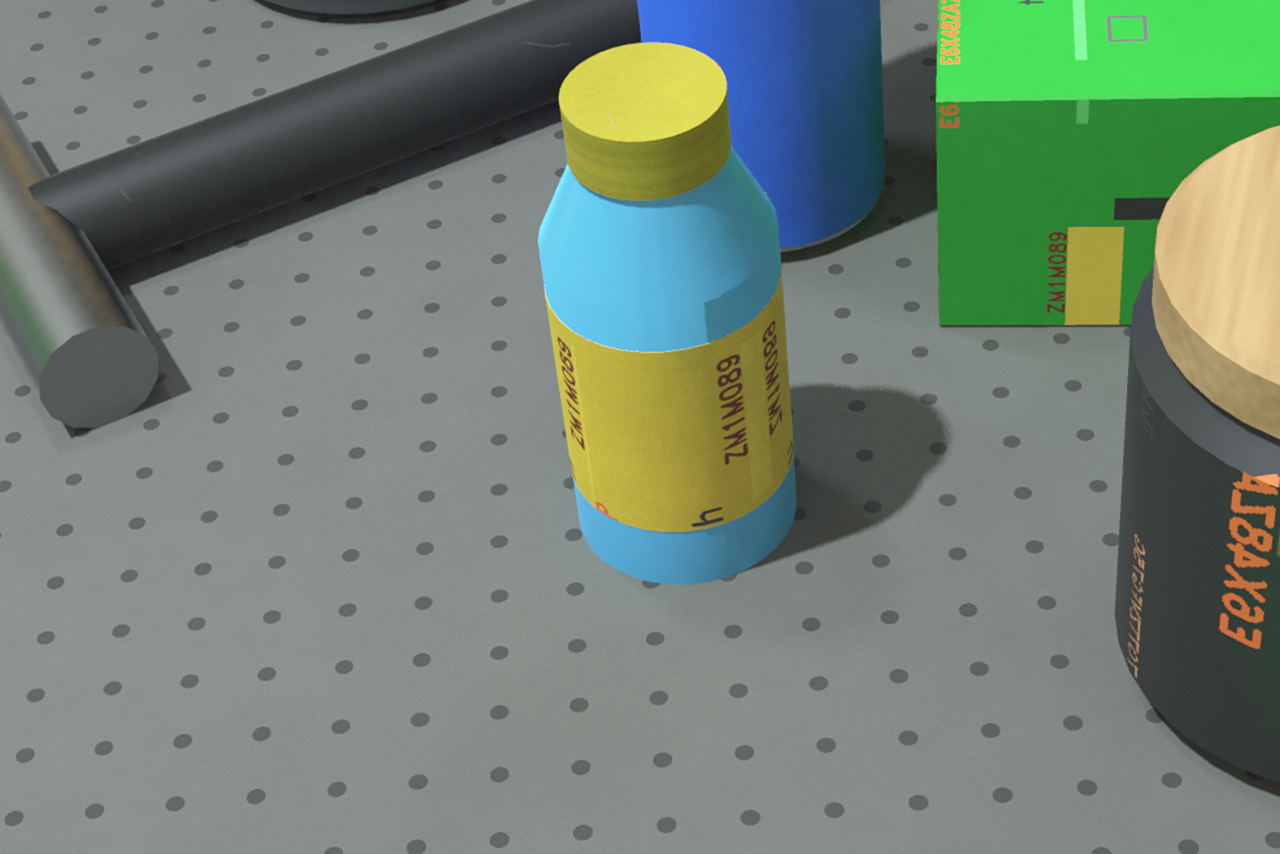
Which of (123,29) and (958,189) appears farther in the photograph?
(123,29)

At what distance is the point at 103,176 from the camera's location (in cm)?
58.2

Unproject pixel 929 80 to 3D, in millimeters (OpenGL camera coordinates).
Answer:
(71, 85, -623)

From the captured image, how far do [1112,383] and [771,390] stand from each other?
0.301 ft

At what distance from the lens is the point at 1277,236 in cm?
41.8

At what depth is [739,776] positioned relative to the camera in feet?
1.540

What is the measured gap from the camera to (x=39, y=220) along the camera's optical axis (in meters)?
0.570

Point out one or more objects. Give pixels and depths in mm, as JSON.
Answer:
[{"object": "bottle", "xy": [667, 322], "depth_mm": 459}]

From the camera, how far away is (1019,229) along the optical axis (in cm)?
53.5

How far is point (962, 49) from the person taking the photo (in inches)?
20.70

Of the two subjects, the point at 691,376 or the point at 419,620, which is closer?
the point at 691,376

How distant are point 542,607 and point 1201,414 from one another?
149mm

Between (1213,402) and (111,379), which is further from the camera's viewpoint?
(111,379)

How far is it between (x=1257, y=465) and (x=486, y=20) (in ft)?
0.883

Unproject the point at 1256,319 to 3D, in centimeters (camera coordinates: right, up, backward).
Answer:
(9.8, 1.7, -40.4)

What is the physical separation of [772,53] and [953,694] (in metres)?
0.145

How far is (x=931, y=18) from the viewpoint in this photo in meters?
0.642

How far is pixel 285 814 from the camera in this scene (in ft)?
1.550
